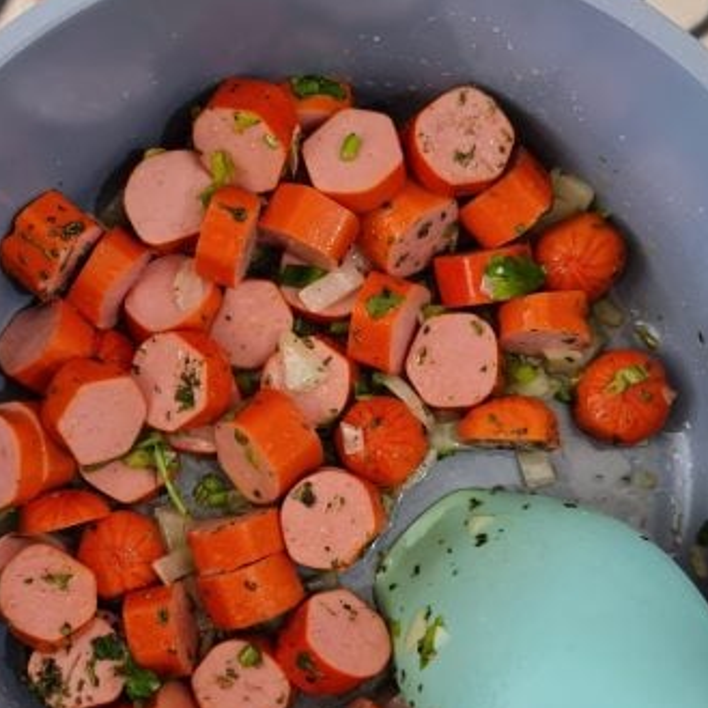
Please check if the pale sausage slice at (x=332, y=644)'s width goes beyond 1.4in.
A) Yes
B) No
B
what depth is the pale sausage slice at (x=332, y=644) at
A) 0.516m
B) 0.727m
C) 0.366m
A
